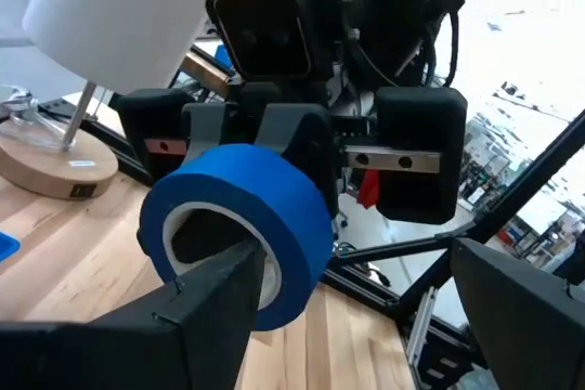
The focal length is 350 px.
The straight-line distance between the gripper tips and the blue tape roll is 4.3 centimetres.
